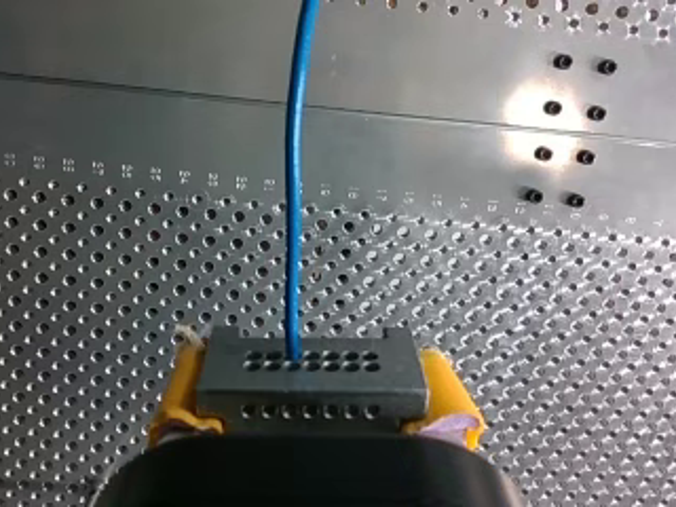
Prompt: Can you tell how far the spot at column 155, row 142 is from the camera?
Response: Depth: 43 centimetres.

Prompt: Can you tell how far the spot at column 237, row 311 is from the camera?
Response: Depth: 47 centimetres.

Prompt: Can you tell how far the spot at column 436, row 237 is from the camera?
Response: Depth: 47 centimetres.

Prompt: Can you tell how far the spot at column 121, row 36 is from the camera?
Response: Depth: 41 centimetres.

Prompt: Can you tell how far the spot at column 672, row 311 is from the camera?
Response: Depth: 49 centimetres.

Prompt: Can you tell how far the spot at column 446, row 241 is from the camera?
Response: Depth: 47 centimetres.

